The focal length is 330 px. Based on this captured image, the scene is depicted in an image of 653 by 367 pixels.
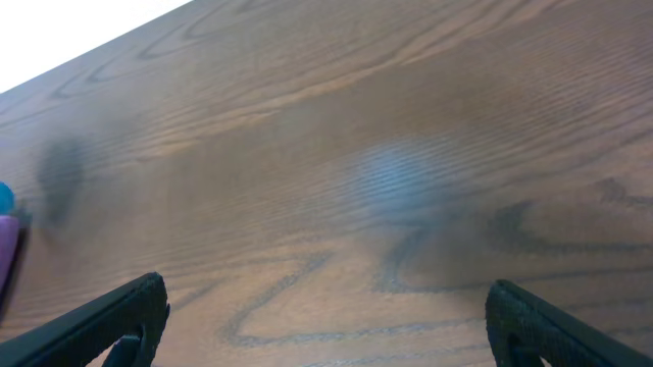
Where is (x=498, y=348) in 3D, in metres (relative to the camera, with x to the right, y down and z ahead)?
(0.047, 0.045, 0.088)

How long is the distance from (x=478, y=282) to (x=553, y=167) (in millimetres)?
107

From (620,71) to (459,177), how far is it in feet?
0.512

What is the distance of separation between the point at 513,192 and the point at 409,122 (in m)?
0.109

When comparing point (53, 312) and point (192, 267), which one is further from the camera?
point (53, 312)

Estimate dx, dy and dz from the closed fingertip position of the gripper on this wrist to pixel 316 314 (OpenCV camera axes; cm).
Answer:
(-0.5, 6.9, 16.3)

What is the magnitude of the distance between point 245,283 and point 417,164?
0.604 feet

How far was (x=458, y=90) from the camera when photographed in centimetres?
31.1

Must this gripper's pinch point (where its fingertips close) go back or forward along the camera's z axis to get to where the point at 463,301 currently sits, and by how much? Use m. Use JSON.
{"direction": "forward", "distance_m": 0.134}

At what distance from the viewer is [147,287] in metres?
0.086

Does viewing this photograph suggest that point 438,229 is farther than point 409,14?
No

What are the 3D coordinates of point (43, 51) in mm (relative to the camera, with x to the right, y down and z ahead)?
(-539, -252, 631)

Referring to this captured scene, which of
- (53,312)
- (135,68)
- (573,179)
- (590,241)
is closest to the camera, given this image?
(590,241)

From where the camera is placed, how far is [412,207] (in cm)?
27.2

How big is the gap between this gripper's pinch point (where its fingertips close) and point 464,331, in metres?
0.170

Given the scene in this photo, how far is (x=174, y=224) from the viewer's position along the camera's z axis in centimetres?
35.2

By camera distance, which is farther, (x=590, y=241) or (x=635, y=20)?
(x=635, y=20)

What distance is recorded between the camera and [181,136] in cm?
42.0

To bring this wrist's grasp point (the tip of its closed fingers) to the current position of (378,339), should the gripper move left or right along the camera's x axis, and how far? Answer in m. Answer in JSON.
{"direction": "right", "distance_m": 0.039}

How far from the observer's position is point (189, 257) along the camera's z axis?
32.6 cm

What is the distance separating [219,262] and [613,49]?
1.287 feet

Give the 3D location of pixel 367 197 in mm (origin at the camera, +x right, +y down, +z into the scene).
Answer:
(39, 13, 291)

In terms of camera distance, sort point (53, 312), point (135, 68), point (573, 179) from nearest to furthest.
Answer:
1. point (573, 179)
2. point (53, 312)
3. point (135, 68)

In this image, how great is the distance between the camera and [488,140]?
27.7 cm

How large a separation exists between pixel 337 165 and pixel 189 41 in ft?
1.218

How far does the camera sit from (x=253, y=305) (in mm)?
280

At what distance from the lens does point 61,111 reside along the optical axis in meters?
0.562
